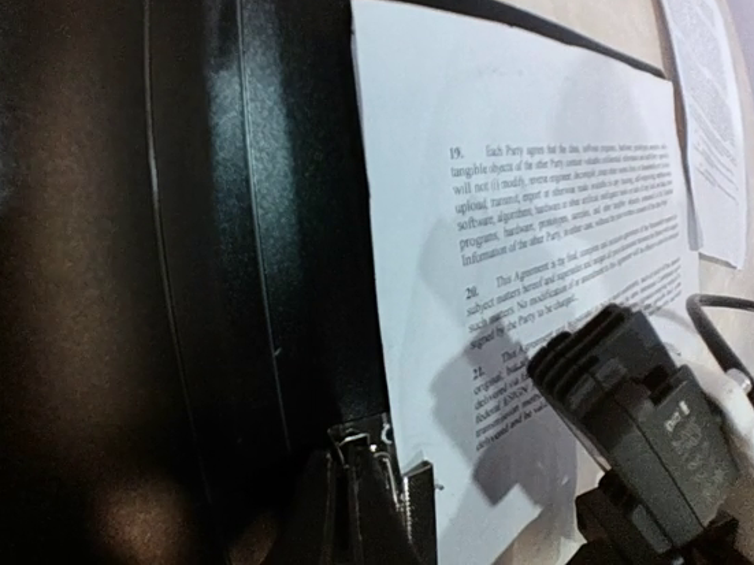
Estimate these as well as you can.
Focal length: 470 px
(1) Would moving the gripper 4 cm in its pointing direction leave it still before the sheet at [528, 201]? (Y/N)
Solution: Y.
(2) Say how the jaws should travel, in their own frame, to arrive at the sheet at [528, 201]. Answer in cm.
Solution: Right 5.5 cm; up 3.9 cm; forward 6.0 cm.
